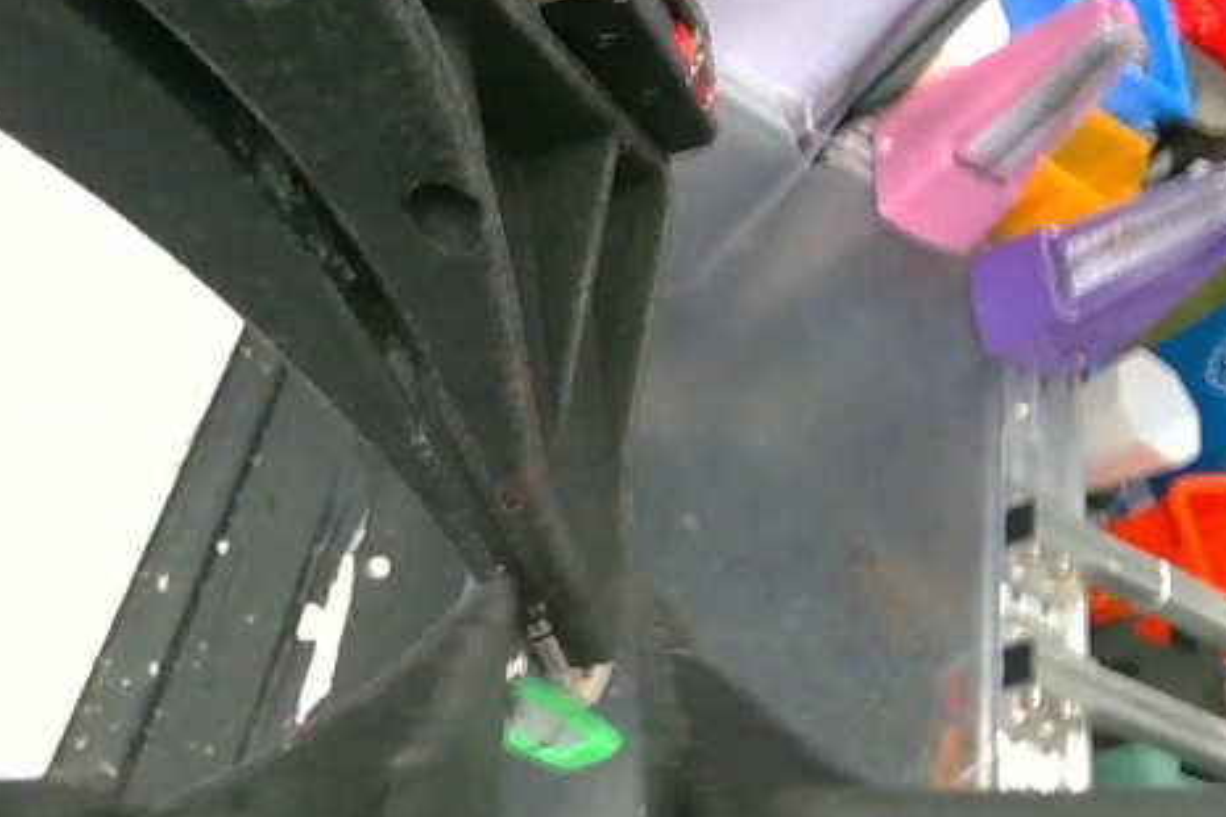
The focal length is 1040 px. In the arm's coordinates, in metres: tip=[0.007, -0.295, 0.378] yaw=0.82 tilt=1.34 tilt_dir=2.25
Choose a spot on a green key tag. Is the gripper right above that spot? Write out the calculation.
Green key tag: at (562, 736)
Spot straight below the gripper: (570, 611)
Offset right in the picture ≈ 0.009 m
Offset up in the picture ≈ -0.014 m
Picture right, in the arm's axes = (cos(yaw), sin(yaw)) = (cos(0.82), sin(0.82)) = (0.682, 0.731)
Picture up, in the arm's axes = (-sin(yaw), cos(yaw)) = (-0.731, 0.682)
Move = offset right · picture right + offset up · picture up = 0.009 · (0.682, 0.731) + (-0.014) · (-0.731, 0.682) = (0.016, -0.003) m
Target = tip + move = (0.007, -0.295) + (0.016, -0.003) = (0.023, -0.298) m
Distance to move = √(0.016² + (-0.003)²) = 0.016 m
Lined up (within 0.02 m)? 0.016 < 0.02, so yes
